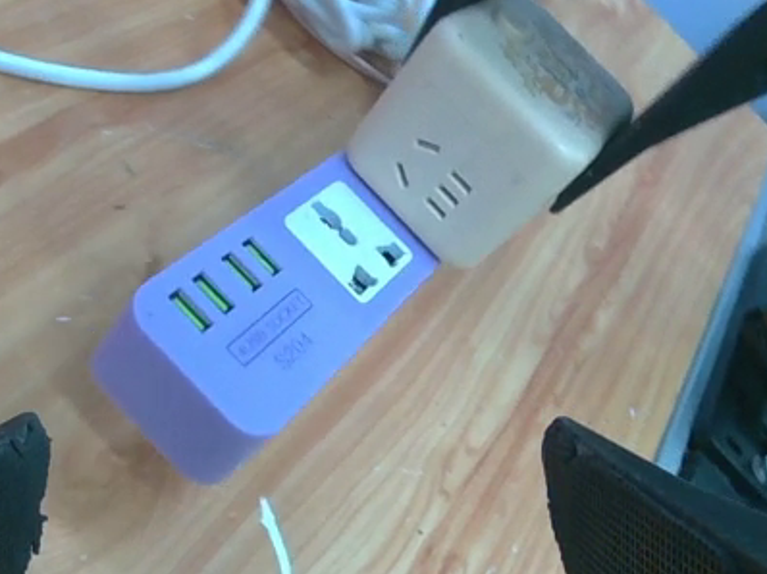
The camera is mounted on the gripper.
Query: Which way in the image should the beige cube plug at pixel column 498, row 112 be dragged so it ends up nearer the purple power strip at pixel column 241, row 326, right or left?
Result: left
Query: Measuring each object's horizontal distance from the right edge of the image, which is farther, the purple power strip at pixel column 241, row 326 or the beige cube plug at pixel column 498, row 112?
Result: the purple power strip
